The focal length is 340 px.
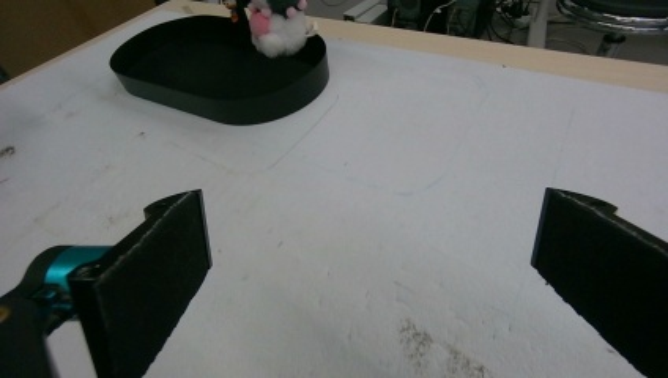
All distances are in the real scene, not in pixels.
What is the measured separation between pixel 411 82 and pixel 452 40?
0.139 meters

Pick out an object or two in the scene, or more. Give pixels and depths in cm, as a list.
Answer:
- toy (276, 27): 33.7 cm

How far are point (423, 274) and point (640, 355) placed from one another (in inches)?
5.68

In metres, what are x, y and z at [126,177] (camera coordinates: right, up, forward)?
(-0.190, 0.010, 0.313)

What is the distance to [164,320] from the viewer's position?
0.069m

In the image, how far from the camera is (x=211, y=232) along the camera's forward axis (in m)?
0.256

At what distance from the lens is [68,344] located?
0.692 feet

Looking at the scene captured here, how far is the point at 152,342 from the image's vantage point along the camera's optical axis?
0.214 ft

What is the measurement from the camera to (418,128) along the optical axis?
0.989 ft

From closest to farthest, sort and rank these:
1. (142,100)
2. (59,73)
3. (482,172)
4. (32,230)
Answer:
1. (482,172)
2. (32,230)
3. (142,100)
4. (59,73)

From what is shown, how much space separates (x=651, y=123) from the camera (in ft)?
0.873

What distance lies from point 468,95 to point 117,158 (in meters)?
0.346

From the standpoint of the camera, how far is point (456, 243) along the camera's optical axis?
0.724ft

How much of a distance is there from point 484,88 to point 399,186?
0.148 m

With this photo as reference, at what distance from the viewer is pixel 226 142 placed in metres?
0.327

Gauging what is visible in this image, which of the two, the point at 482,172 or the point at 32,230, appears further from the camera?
the point at 32,230

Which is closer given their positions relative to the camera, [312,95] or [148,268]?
[148,268]

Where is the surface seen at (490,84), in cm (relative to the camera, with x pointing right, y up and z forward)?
(15.2, 10.1, 32.9)
